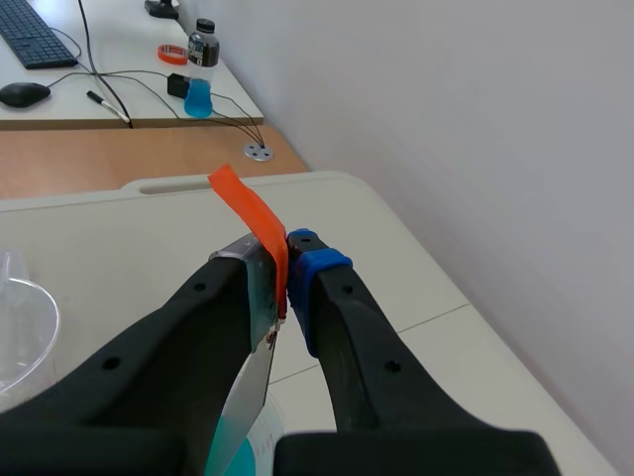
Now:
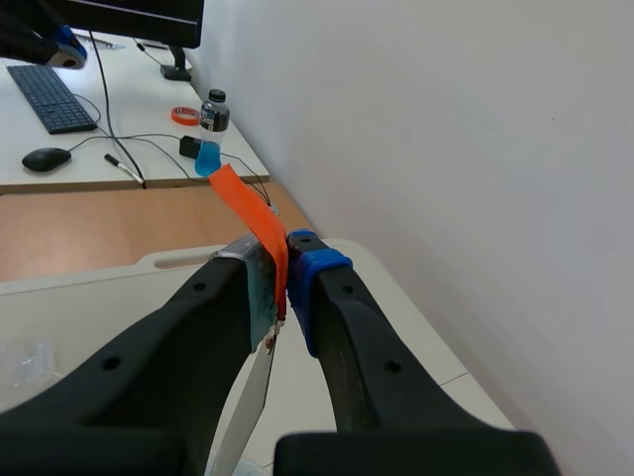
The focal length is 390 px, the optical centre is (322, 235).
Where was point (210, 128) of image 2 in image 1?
[199, 62]
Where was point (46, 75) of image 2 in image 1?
[18, 6]
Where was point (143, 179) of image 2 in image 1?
[129, 118]
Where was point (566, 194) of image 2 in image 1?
[580, 117]
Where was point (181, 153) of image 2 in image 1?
[169, 92]
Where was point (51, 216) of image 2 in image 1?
[31, 153]
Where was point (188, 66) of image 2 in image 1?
[175, 4]
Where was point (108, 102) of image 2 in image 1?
[89, 38]
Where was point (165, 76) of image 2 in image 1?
[151, 13]
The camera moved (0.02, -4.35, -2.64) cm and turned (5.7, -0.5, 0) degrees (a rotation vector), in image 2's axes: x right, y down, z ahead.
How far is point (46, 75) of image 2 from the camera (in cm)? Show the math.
In image 1: (18, 6)
Lens distortion: too large to triangulate
Depth ~ 113.6 cm
